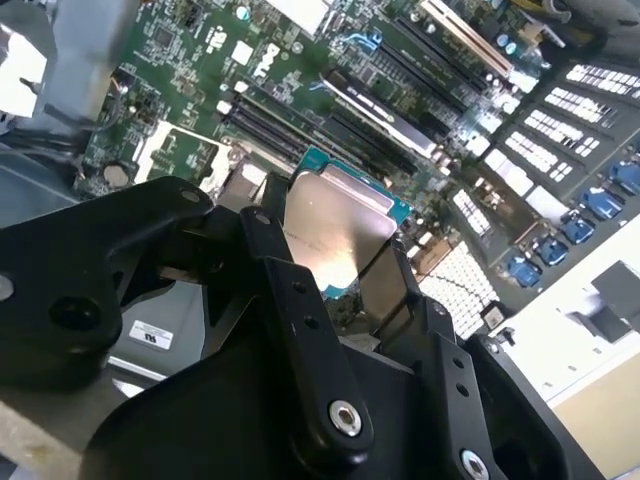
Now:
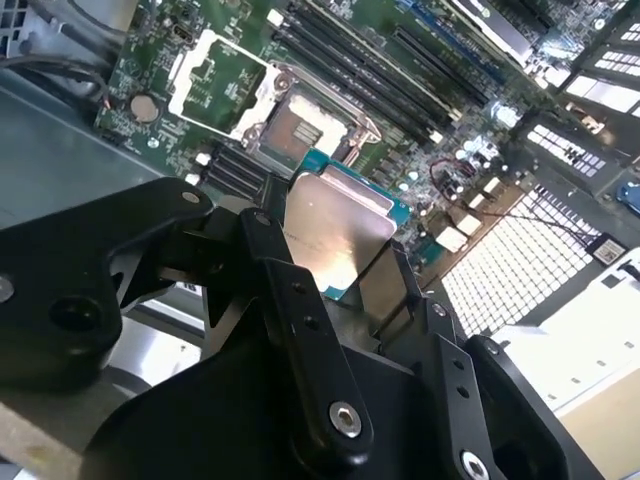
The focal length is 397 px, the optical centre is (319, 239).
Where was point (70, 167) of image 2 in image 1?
hidden
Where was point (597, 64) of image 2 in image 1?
[507, 142]
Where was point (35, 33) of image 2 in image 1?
[20, 115]
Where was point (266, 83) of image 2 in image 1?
[220, 157]
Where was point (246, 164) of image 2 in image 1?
hidden
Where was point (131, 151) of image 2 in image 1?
hidden
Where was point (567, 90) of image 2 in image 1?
[485, 160]
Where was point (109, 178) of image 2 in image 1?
hidden
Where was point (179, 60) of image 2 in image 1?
[141, 143]
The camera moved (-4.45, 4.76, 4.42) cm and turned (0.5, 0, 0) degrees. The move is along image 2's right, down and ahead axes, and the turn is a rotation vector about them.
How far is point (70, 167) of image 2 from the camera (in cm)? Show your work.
In image 1: hidden, so can't triangulate
Depth ≈ 27.3 cm
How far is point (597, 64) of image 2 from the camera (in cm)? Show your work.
In image 1: (507, 142)
Lens distortion: small
With the camera's turn undone = (507, 142) rotated by (-0.5, 0, 0) degrees = (507, 146)
Disparity in x = 507 − 597 = -90 px
Pixels from centre = 507 − 319 = 188 px
Depth = (focal length × move right − pixels from centre × move ahead) ÷ disparity = (397 × (-4.45) − 188 × 4.42) ÷ (-90) = (-1766.65 − 830.96) ÷ (-90) = -2597.61 ÷ (-90) = 28.9 cm
